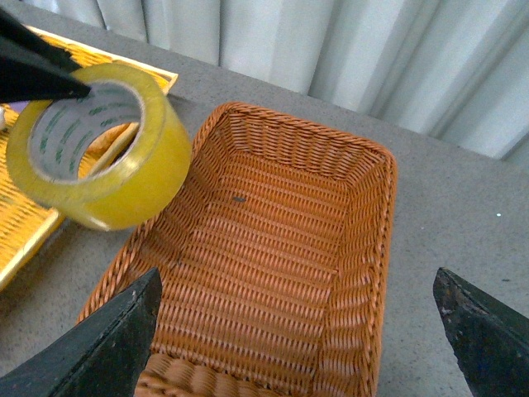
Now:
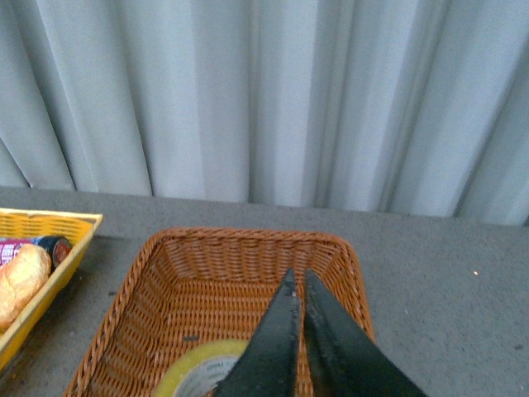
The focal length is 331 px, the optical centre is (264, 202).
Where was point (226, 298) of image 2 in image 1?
[273, 176]
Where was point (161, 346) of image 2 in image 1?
[214, 199]
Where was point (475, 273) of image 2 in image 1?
[498, 215]
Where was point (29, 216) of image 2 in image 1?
[112, 60]
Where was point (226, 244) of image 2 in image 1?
[283, 129]
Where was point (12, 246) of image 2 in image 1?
hidden
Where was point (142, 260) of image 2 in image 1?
[210, 124]
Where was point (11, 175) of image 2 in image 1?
[90, 13]
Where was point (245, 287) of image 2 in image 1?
[291, 171]
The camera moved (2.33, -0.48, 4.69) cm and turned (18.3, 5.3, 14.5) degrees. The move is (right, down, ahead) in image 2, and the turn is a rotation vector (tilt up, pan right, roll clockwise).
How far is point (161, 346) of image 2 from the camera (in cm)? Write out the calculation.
In image 1: (214, 199)
Lens distortion: small
Without the rotation = (214, 199) rotated by (-18.3, -5.3, -14.5) degrees = (193, 326)
Parallax in x = 193 − 161 = 32 px
Pixels from centre = 193 − 264 = -71 px
Depth = (focal length × move right − pixels from centre × move ahead) / parallax = (331 × 2.33 − (-71) × 4.69) / 32 = (771.23 − (-332.99)) / 32 = 1104.22 / 32 = 34.5 cm
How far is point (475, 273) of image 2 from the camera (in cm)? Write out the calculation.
In image 1: (498, 215)
Lens distortion: small
Without the rotation = (498, 215) rotated by (-18.3, -5.3, -14.5) degrees = (471, 265)
Parallax in y = 265 − 273 = -8 px, too small to triangulate
Depth ≈ 44.6 cm
